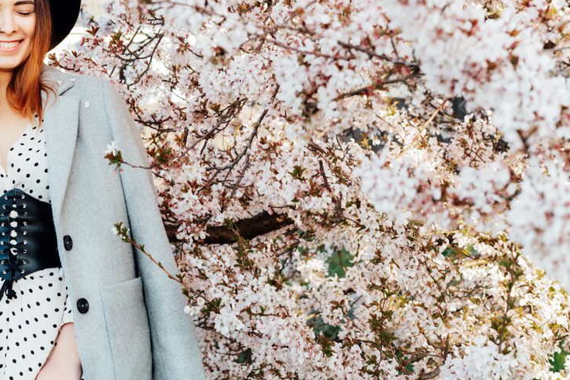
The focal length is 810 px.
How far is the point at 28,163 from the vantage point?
219 centimetres

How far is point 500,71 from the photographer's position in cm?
124

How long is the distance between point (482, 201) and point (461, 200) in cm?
3

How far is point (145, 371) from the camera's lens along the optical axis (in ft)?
7.05

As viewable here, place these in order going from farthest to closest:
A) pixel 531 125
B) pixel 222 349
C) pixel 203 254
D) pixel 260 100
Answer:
pixel 222 349
pixel 203 254
pixel 260 100
pixel 531 125

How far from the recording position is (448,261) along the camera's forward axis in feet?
8.70

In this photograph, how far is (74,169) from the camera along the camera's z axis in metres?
2.17

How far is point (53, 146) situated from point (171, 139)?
730mm

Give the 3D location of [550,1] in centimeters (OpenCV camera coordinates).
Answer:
(56, -40, 176)

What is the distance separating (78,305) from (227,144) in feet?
3.07

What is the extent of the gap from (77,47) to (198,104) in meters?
0.49

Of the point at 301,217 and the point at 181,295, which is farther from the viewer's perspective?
the point at 301,217

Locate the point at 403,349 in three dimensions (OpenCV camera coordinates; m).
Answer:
(0.37, 0.50, 2.59)

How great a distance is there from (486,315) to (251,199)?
0.84m

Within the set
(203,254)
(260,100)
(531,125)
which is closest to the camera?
(531,125)

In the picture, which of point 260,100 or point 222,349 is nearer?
point 260,100

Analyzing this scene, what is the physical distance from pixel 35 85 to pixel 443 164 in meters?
1.23

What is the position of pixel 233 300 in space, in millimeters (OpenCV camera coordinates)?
(-141, 299, 2192)

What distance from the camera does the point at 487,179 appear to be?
1.35 meters

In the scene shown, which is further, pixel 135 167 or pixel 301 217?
pixel 301 217

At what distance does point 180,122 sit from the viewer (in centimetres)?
261

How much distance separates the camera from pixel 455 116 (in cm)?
306

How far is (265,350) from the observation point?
2423mm
